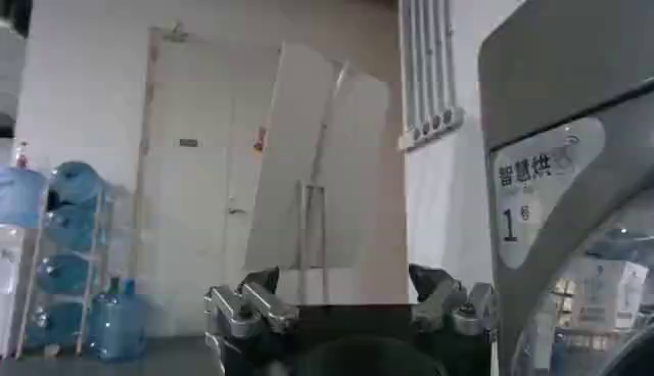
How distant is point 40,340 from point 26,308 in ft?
0.748

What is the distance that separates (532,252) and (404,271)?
2792 millimetres

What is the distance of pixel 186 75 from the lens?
3.177 metres

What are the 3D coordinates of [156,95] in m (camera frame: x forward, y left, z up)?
(3.062, 1.585, 0.903)

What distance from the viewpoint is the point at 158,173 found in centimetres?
293.7

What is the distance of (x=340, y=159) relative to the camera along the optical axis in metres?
1.557

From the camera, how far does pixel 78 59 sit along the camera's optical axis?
2934 mm

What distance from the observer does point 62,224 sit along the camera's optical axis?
233.0 cm

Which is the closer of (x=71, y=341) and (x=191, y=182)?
(x=71, y=341)

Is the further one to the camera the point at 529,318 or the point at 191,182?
the point at 191,182

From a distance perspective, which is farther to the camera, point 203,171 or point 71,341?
point 203,171

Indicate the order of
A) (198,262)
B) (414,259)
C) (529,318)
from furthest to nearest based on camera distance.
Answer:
(198,262) → (414,259) → (529,318)

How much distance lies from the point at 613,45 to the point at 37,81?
380.1cm

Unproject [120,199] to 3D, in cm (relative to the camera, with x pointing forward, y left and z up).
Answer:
(279.6, 175.5, -4.1)

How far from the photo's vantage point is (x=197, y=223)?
9.670 ft

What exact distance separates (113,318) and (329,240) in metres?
1.597

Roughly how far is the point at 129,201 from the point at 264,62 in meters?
1.823

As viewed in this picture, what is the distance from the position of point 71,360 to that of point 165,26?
286.7cm

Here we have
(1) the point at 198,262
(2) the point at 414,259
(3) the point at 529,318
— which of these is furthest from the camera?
(1) the point at 198,262

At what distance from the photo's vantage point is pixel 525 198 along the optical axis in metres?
0.339

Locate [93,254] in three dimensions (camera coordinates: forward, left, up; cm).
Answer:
(242.0, 171.4, -43.3)

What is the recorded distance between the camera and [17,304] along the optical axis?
7.033ft

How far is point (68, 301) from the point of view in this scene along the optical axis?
2.282 meters
